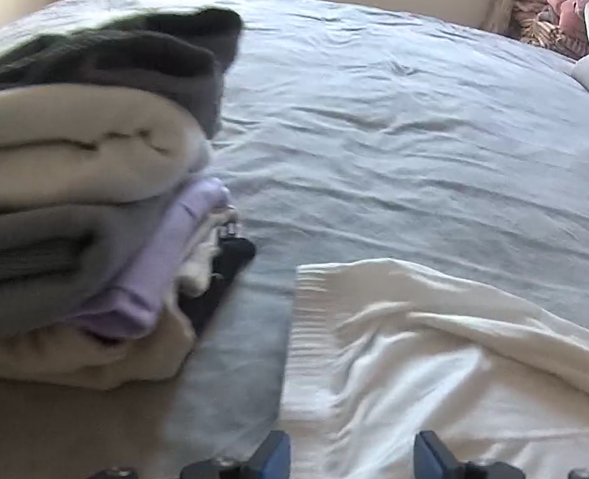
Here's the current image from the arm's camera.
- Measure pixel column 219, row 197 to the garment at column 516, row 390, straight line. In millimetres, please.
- Around 213 millimetres
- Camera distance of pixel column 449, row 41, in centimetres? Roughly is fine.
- Around 102 centimetres
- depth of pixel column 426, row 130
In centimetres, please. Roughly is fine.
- Around 52 centimetres
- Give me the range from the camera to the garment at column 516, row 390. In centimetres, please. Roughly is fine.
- Around 23 centimetres
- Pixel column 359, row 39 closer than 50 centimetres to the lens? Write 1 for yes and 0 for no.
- 0
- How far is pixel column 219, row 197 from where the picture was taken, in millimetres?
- Around 301 millimetres
